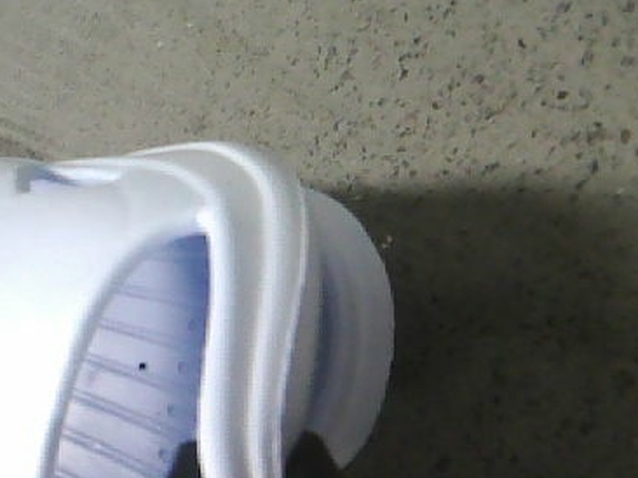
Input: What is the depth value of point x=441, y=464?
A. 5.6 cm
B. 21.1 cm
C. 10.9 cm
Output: B.
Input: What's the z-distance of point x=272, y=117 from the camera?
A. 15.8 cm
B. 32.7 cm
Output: B.
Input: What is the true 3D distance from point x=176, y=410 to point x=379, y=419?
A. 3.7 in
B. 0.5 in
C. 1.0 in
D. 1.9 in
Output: A.
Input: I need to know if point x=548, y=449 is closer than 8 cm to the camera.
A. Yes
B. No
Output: B.
